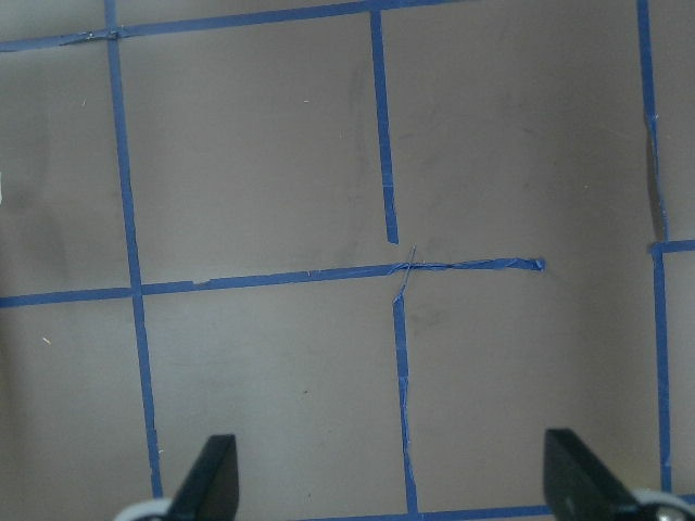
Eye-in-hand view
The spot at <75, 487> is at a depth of 49.6 centimeters.
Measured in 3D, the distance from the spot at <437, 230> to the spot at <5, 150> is 41.4 centimeters.
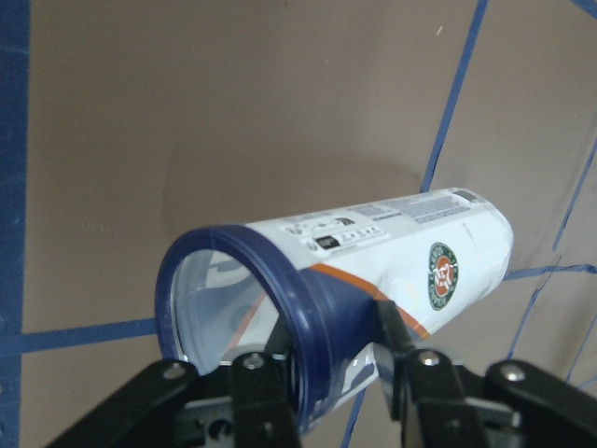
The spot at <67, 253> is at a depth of 17.4 centimeters.
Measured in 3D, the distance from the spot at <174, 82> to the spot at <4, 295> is 10.5 centimeters.
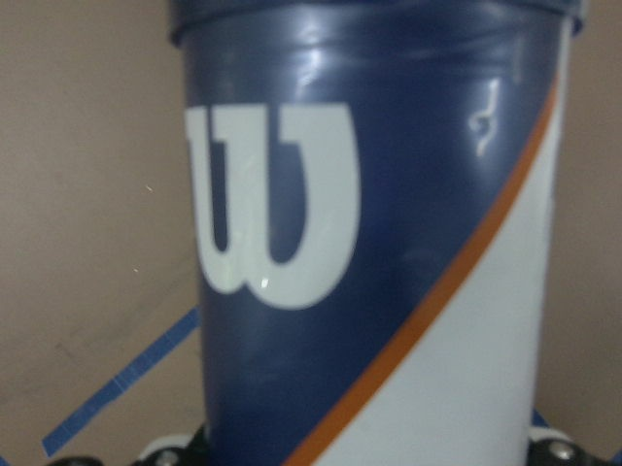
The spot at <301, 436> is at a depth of 8.3 centimeters.
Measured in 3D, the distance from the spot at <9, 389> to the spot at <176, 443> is 18.0 centimeters.
